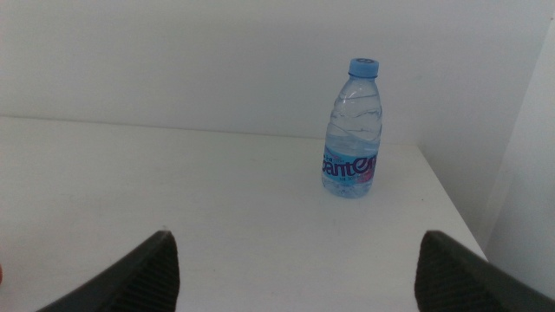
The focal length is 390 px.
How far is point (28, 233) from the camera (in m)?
0.387
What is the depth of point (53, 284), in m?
0.336
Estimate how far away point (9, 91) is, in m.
0.647
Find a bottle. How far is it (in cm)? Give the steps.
Pixel: (353, 133)
Edge pixels: (345, 197), (363, 58)
Size in the image = √((363 − 345)² + (197 − 58)²) = 140 px
Real size ≈ 16.8 cm
Depth = focal length × real size / size in the image = 390 × 16.8 / 140 = 46.8 cm
